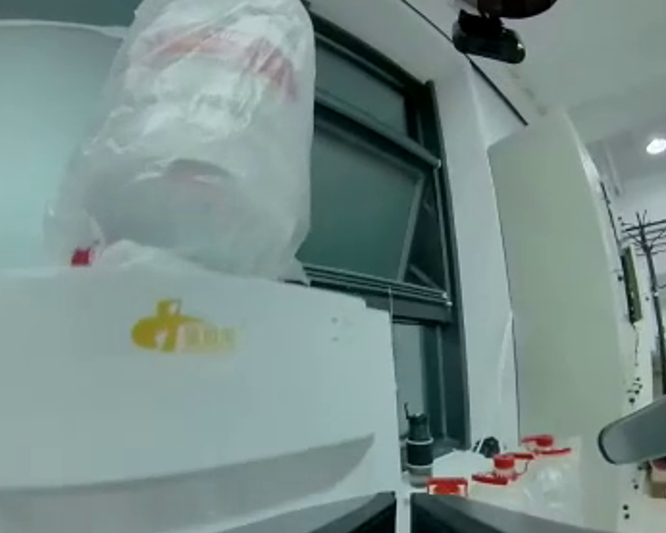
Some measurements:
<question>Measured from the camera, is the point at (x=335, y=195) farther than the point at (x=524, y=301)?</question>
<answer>Yes</answer>
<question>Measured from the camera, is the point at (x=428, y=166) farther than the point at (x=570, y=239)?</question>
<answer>Yes</answer>
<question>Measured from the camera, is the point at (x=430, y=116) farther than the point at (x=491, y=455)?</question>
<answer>Yes</answer>
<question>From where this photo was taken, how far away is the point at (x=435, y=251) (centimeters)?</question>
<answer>142 cm</answer>
